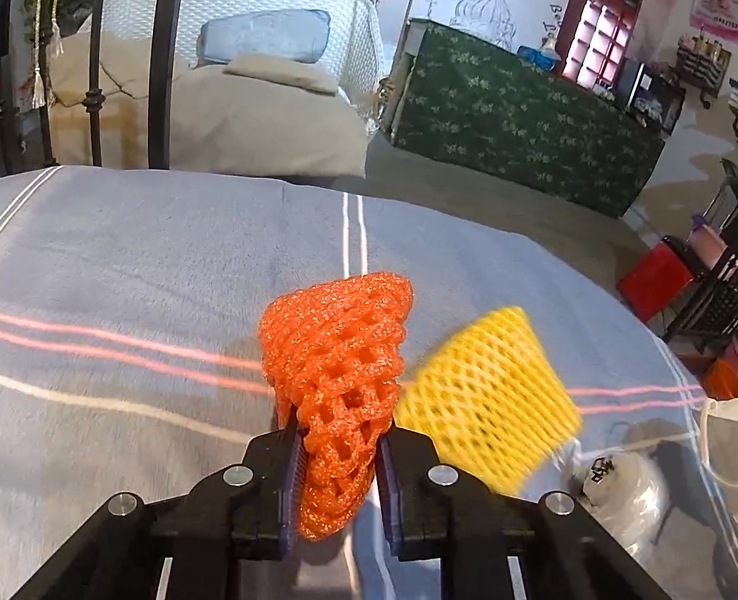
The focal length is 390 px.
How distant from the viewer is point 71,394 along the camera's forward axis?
0.485 ft

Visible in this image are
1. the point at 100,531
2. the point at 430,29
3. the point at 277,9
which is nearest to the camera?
the point at 100,531

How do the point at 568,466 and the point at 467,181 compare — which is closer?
the point at 568,466

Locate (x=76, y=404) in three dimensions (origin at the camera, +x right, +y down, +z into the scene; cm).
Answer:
(-14.6, 5.2, 14.6)

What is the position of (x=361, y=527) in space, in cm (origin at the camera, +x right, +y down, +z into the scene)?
(-0.2, 10.0, 14.8)

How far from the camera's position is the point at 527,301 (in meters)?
0.310

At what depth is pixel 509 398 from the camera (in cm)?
19.4

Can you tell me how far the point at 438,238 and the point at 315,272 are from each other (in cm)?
13.4

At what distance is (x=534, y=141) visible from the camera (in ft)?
6.404

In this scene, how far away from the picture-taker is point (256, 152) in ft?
3.231

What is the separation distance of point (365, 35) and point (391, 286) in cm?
152.4

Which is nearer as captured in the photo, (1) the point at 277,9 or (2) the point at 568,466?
(2) the point at 568,466

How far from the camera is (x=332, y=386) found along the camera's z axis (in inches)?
3.74

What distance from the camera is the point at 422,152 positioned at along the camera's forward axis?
1.988 metres

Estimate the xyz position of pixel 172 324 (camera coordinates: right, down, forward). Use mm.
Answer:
(-113, 14, 201)

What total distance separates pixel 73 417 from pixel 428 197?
62.70 inches

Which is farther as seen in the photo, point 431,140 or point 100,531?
point 431,140

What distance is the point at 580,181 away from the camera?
7.021 ft

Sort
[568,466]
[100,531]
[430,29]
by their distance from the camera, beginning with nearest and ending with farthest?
[100,531] < [568,466] < [430,29]

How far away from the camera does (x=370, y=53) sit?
1.211 m

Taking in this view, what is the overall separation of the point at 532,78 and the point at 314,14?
1.224 meters

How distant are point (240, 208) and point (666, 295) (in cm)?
168.4

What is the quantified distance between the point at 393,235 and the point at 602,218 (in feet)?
8.254
